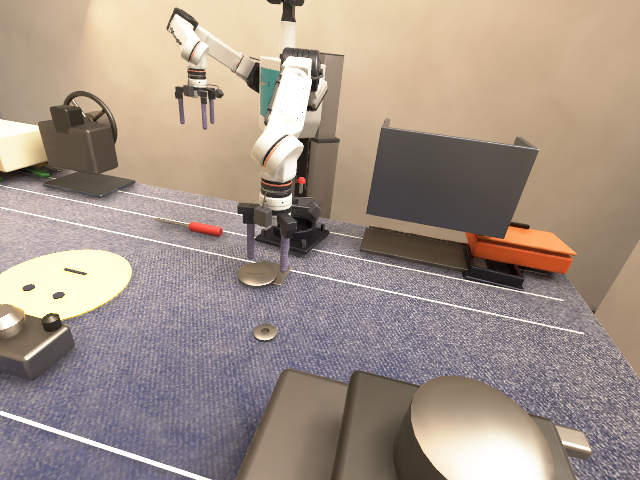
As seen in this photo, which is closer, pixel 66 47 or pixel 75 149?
pixel 75 149

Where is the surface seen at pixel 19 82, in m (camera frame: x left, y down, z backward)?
(2.018, -1.058, -2.343)

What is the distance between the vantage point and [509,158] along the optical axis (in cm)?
76.5

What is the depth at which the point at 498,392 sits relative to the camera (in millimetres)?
289

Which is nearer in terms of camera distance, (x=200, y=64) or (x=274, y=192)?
(x=274, y=192)

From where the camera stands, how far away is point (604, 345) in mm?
725

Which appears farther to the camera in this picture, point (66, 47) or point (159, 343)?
point (66, 47)

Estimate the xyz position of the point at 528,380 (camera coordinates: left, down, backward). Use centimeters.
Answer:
(-37.2, 25.1, -62.2)

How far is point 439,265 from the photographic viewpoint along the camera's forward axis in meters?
0.919

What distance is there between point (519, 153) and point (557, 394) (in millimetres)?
480

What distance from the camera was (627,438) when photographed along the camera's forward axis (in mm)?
540

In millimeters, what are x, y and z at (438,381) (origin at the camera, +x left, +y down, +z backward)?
(-99, 119, -293)

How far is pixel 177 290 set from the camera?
0.746 metres

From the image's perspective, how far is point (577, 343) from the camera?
722 mm

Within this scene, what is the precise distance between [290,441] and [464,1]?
1.939 m

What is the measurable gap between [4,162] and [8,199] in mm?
121

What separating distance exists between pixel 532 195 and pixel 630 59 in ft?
2.310

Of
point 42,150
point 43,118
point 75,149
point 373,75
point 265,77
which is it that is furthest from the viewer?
point 43,118

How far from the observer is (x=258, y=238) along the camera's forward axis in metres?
0.949

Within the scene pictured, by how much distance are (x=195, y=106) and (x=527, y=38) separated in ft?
5.920

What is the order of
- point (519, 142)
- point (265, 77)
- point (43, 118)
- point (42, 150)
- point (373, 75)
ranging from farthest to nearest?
point (43, 118) → point (373, 75) → point (265, 77) → point (42, 150) → point (519, 142)

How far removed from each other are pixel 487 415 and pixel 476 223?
0.656 m

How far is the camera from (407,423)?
268 mm
